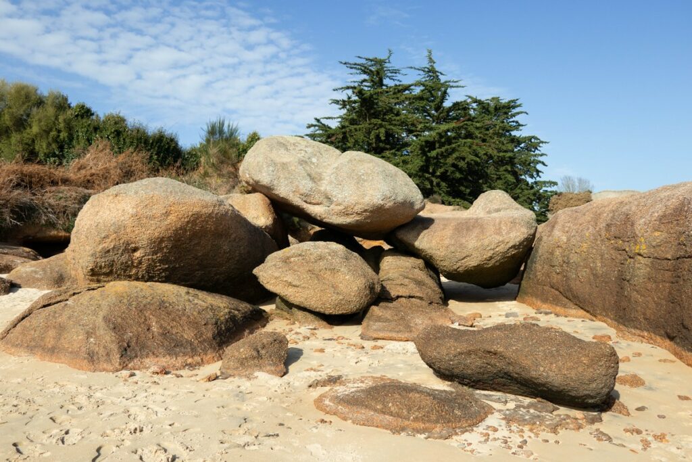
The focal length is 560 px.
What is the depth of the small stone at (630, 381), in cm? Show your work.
Edge pixels: (616, 381), (645, 381)
Physical span ≈ 23.7 cm
Span in pixels = 645 − 616 = 29 px
Distance = focal length × physical span / span in pixels = 560 × 23.7 / 29 = 457.7 cm
